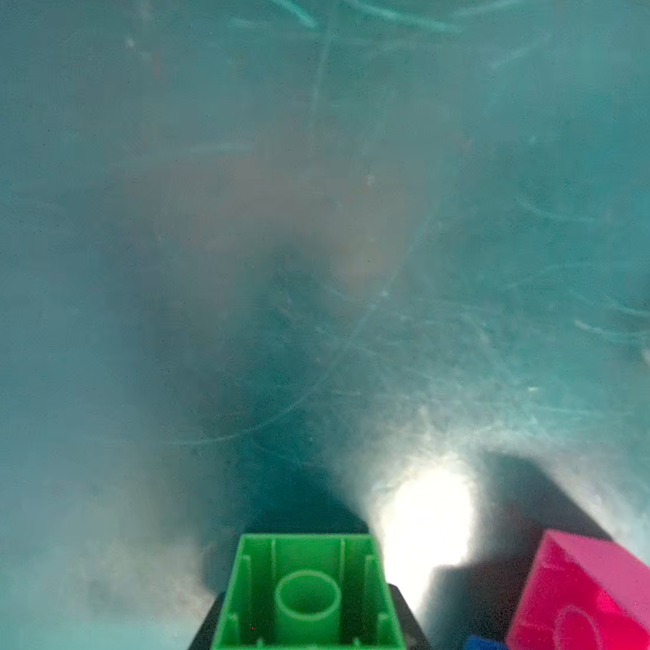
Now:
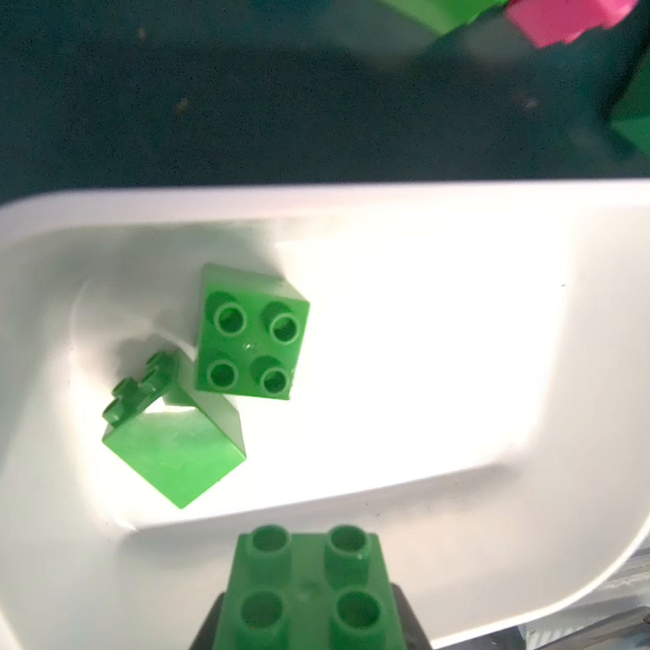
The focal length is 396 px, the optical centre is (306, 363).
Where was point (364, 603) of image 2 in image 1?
moved
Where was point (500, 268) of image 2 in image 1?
out of view
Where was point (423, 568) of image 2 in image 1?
out of view
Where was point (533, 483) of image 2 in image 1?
out of view
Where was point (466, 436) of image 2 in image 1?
out of view
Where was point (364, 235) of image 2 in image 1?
out of view
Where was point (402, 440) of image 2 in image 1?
out of view
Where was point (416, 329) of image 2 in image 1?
out of view
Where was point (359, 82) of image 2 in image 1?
out of view
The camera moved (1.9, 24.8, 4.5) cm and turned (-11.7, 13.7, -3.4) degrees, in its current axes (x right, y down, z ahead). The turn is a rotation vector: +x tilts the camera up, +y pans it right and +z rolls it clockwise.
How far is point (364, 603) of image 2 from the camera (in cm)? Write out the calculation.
Same point in image 1: it moved, so can't triangulate
Estimated depth ≈ 7.3 cm
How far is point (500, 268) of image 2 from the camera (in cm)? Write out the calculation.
Same point in image 1: out of view, so can't triangulate
Estimated depth ≈ 17.0 cm
